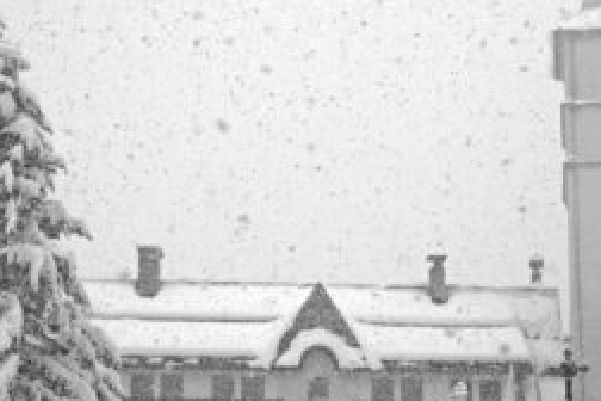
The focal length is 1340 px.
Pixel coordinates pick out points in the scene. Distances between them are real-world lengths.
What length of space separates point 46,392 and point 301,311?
39517 millimetres

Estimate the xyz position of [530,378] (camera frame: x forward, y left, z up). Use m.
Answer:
(62.78, -10.86, -8.39)

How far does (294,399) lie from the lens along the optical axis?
61.8 meters

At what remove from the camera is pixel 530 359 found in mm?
63101

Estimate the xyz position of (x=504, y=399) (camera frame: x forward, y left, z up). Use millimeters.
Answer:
(61938, -9484, -9267)

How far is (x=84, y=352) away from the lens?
85.6 feet

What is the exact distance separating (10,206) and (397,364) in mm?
39314

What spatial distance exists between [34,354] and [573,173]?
38.1m

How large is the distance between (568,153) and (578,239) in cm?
395

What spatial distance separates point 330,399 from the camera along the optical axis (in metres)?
61.8

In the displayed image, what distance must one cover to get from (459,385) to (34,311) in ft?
33.5

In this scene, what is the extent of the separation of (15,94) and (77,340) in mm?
4988

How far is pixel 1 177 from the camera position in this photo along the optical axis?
25.7 m

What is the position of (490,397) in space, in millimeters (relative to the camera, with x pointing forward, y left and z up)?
(62415, -8881, -9221)

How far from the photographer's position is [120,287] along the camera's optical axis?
221 feet

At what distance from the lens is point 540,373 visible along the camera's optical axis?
2499 inches

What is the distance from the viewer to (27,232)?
85.2ft

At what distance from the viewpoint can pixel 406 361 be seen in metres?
62.8
